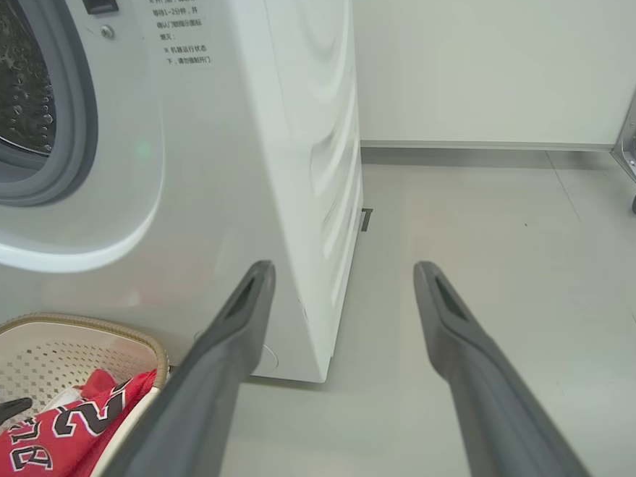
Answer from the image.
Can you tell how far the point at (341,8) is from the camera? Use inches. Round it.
20 inches
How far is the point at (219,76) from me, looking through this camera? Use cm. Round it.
23 centimeters
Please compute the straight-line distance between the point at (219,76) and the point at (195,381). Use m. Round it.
0.21 meters
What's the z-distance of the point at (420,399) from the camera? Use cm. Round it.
45 centimeters
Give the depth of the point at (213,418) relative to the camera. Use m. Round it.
0.06 meters
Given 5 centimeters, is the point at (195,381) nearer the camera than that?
no
